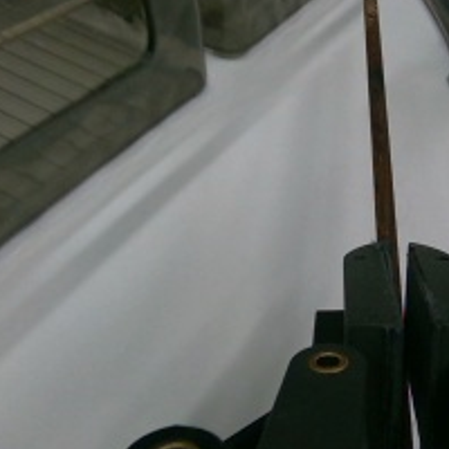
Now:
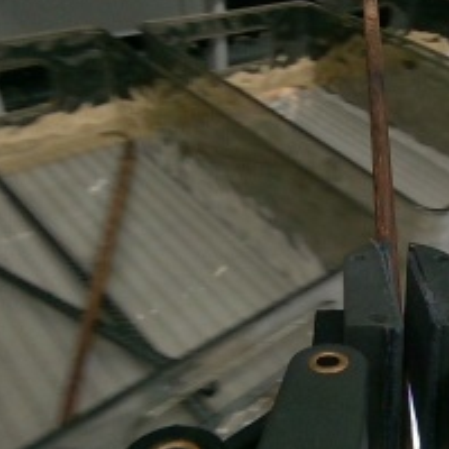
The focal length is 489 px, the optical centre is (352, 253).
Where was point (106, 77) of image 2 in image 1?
out of view
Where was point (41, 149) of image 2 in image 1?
out of view
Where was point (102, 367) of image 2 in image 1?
out of view
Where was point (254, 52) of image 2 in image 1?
out of view
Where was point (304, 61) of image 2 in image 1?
out of view
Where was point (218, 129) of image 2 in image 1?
out of view
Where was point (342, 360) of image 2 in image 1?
on the gripper
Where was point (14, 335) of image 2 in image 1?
out of view
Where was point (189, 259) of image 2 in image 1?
out of view
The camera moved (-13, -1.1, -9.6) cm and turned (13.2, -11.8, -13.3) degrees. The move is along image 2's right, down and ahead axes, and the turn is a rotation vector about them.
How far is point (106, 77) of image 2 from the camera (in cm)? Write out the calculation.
Same point in image 1: out of view, so can't triangulate
Depth ≈ 32.8 cm
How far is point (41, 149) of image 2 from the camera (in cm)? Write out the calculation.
Same point in image 1: out of view, so can't triangulate
Depth ≈ 32.4 cm
